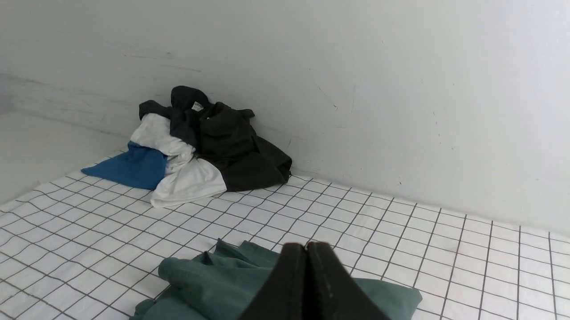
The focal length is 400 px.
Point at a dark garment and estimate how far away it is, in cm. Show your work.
Pixel: (252, 163)
Edge pixels: (204, 108), (268, 186)
Apparent span = sqrt((268 - 204)^2 + (186 - 108)^2) = 101 px
Real span: about 23.9 cm
Depth = focal length * real span / apparent span = 400 * 23.9 / 101 = 94.7 cm
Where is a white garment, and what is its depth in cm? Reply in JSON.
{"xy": [193, 181], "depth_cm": 87.3}
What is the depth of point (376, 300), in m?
0.53
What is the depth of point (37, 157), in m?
1.07
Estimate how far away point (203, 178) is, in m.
0.88
